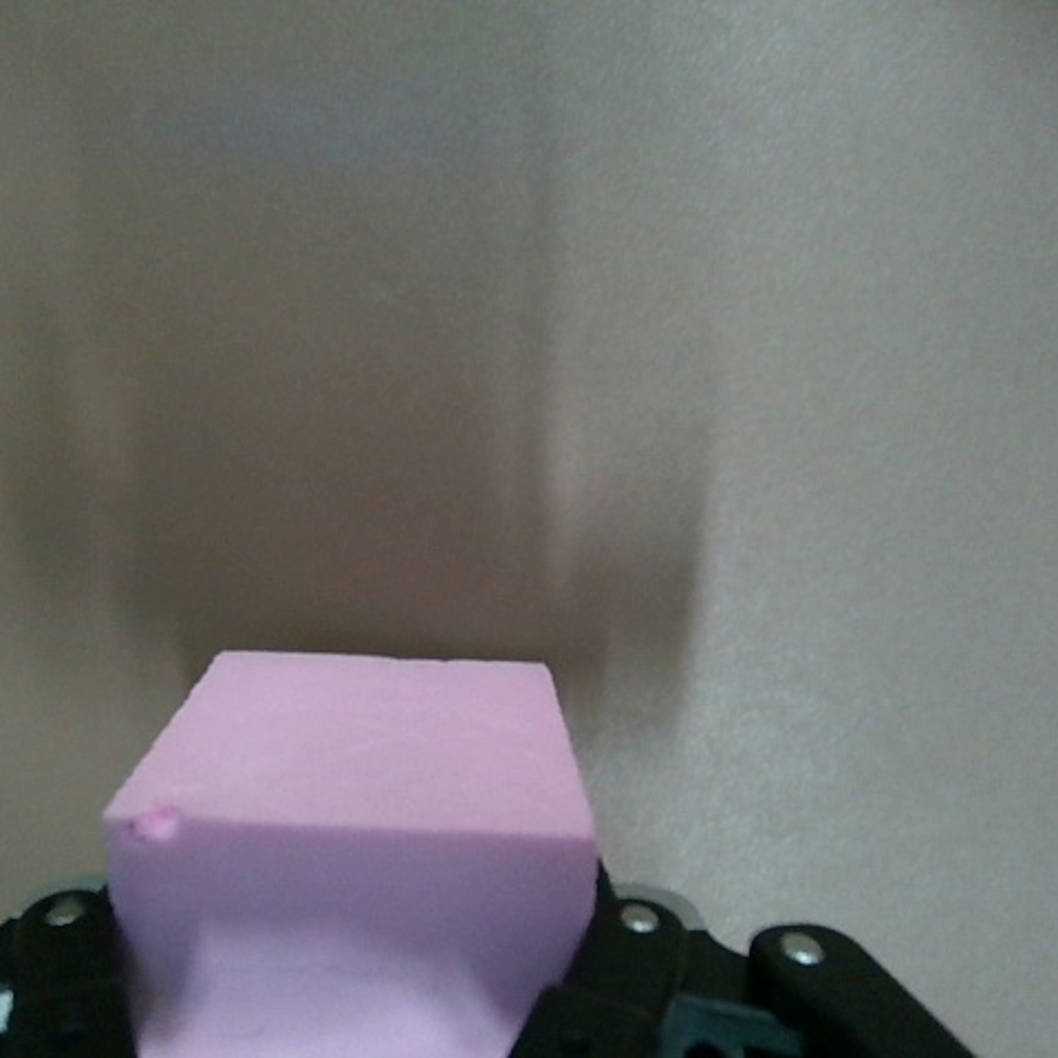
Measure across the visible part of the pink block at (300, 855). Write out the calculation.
True span ≈ 6.3 cm
Edge pixels: (111, 855), (596, 855)
Span in pixels = 596 - 111 = 485 px
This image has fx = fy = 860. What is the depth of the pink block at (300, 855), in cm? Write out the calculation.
Depth = focal length * true span / span in pixels = 860 * 6.3 / 485 = 11.2 cm
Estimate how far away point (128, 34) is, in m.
0.15
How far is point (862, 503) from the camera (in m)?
0.15
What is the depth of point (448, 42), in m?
0.15
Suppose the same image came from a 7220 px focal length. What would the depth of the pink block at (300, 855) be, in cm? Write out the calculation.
Depth = focal length * true span / span in pixels = 7220 * 6.3 / 485 = 93.8 cm
